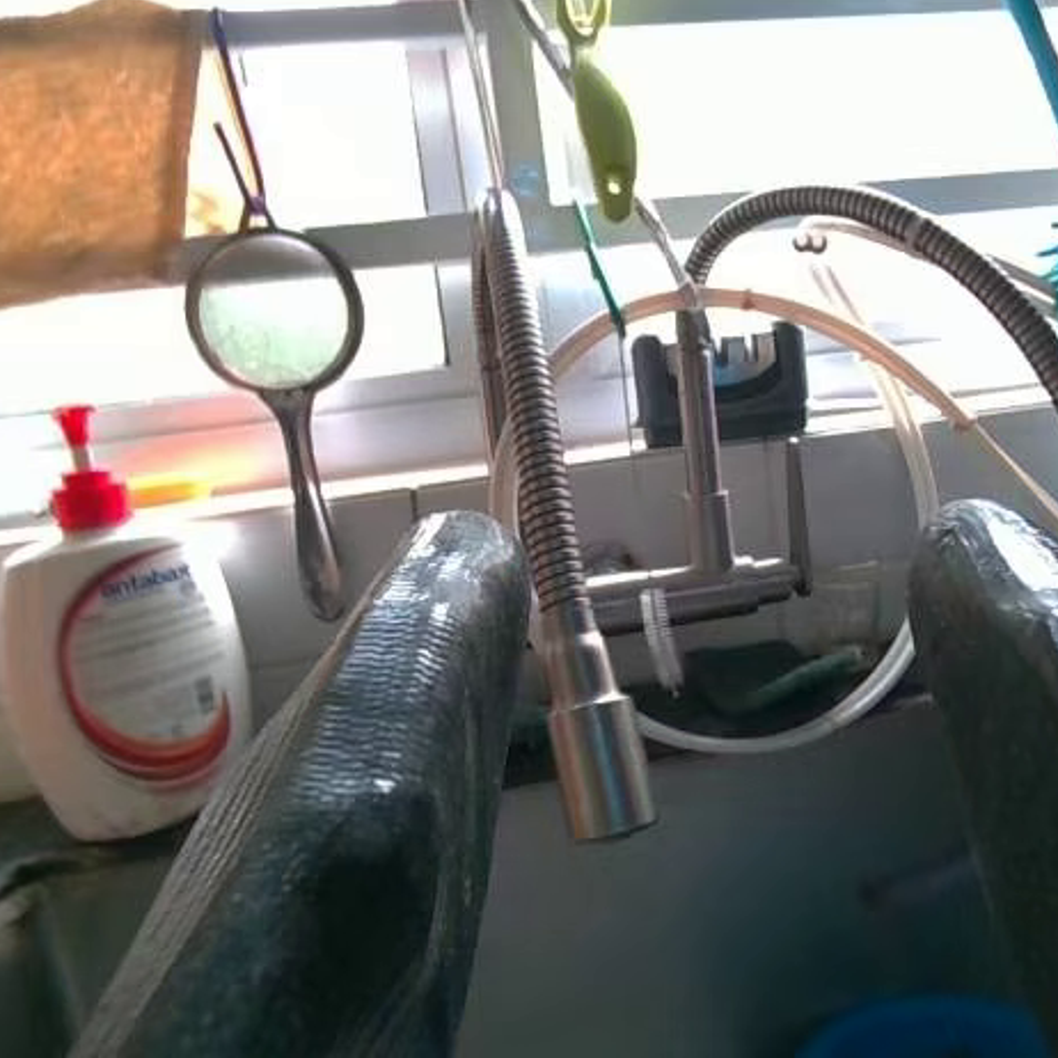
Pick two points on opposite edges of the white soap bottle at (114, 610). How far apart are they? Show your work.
True span ≈ 18.7 cm
Edges: (85, 407), (146, 834)
Apparent span = √((146 - 85)² + (834 - 407)²) = 431 px
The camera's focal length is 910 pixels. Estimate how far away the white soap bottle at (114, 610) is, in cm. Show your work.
Distance from the camera = focal length · true span / apparent span = 910 · 18.7 / 431 = 39.5 cm
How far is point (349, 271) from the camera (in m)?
0.438
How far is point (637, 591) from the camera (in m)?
0.431
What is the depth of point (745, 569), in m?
0.443
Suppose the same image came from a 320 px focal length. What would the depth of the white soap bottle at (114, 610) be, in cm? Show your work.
Distance from the camera = focal length · true span / apparent span = 320 · 18.7 / 431 = 13.9 cm
